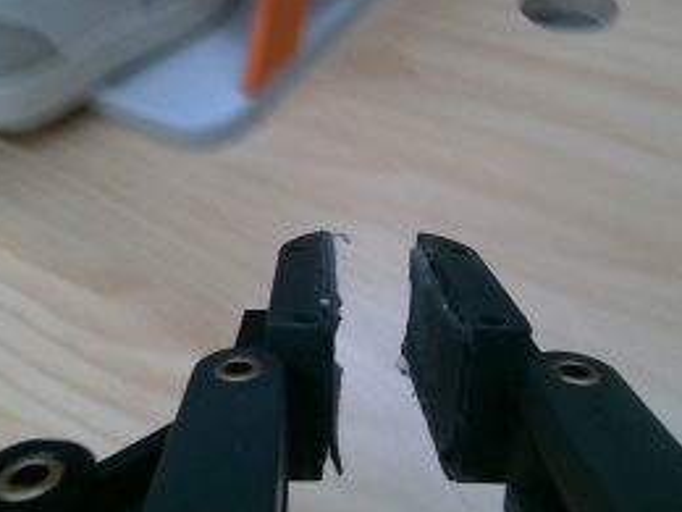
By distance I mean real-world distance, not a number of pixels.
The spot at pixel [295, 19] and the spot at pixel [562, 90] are 126 mm apart.
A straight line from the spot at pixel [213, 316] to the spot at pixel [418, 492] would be 90 mm long.
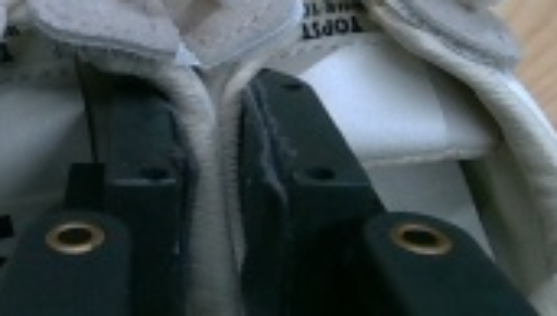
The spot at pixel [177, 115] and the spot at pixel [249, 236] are 18 mm apart.
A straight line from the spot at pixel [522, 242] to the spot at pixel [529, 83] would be 151 mm long.
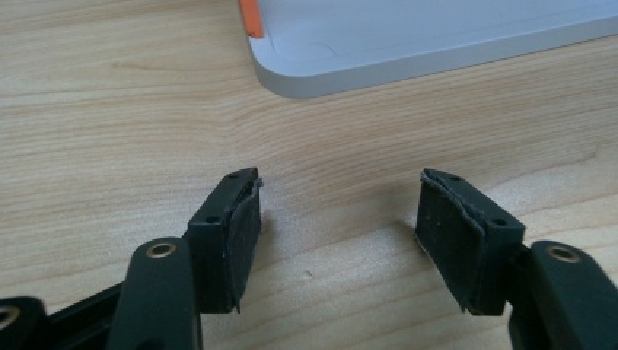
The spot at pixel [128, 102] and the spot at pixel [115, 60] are 31 mm apart.
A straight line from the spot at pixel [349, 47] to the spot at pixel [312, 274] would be 102 mm long.
